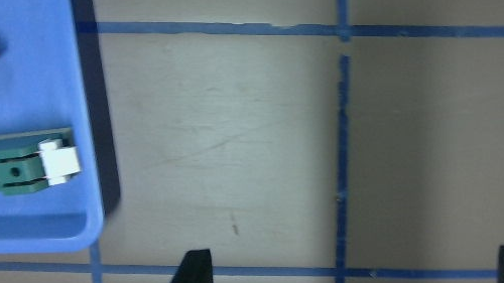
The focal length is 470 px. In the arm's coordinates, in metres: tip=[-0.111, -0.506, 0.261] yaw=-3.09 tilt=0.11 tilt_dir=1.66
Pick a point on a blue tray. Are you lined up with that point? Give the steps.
Blue tray: pixel (35, 73)
Spot straight below the gripper: (327, 87)
Offset right in the image ≈ -0.260 m
Offset up in the image ≈ 0.017 m
Image right, in the arm's axes = (cos(yaw), sin(yaw)) = (cos(-3.09), sin(-3.09)) = (-0.999, -0.052)
Image up, in the arm's axes = (-sin(yaw), cos(yaw)) = (0.052, -0.999)
Move = offset right × image right + offset up × image up = -0.260 × (-0.999, -0.052) + 0.017 × (0.052, -0.999) = (0.261, -0.003) m
Target = tip + move = (-0.111, -0.506) + (0.261, -0.003) = (0.150, -0.509) m
Distance to move = √(0.261² + (-0.003)²) = 0.261 m
Lined up (within 0.02 m)? 0.261 ≥ 0.02, so no
